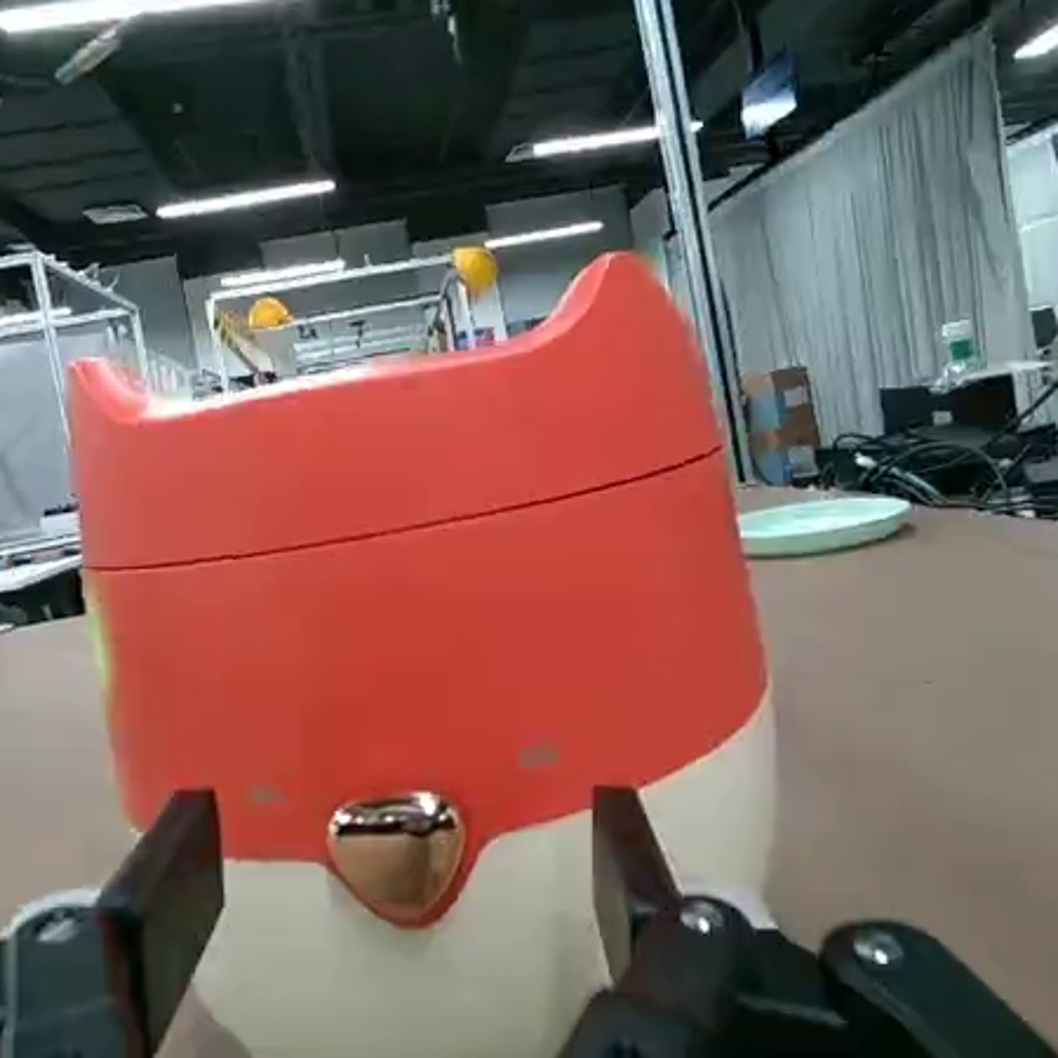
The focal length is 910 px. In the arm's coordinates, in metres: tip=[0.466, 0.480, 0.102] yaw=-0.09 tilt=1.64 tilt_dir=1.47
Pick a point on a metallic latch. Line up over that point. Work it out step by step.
Metallic latch: pixel (398, 852)
Where the gripper would land: below the picture
Gap right in the picture ≈ -0.005 m
Gap up in the picture ≈ 0.014 m
Picture right, in the arm's axes = (cos(yaw), sin(yaw)) = (cos(-0.09), sin(-0.09)) = (0.996, -0.090)
Picture up, in the arm's axes = (-sin(yaw), cos(yaw)) = (0.090, 0.996)
Move = gap right × picture right + gap up × picture up = -0.005 × (0.996, -0.090) + 0.014 × (0.090, 0.996) = (-0.004, 0.014) m
Goal = tip + move = (0.466, 0.480) + (-0.004, 0.014) = (0.462, 0.494) m
Length of the move = √((-0.004)² + 0.014²) = 0.015 m
Lined up to begin with (within 0.02 m)? 0.015 < 0.02, so yes
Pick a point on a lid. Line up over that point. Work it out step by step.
Lid: pixel (410, 461)
Where the gripper would land: below the picture
Gap right in the picture ≈ 0.009 m
Gap up in the picture ≈ 0.018 m
Picture right, in the arm's axes = (cos(yaw), sin(yaw)) = (cos(-0.09), sin(-0.09)) = (0.996, -0.090)
Picture up, in the arm's axes = (-sin(yaw), cos(yaw)) = (0.090, 0.996)
Move = gap right × picture right + gap up × picture up = 0.009 × (0.996, -0.090) + 0.018 × (0.090, 0.996) = (0.011, 0.017) m
Goal = tip + move = (0.466, 0.480) + (0.011, 0.017) = (0.477, 0.497) m
Length of the move = √(0.011² + 0.017²) = 0.02025 m
Lined up to begin with (within 0.02 m)? 0.02025 ≥ 0.02, so no
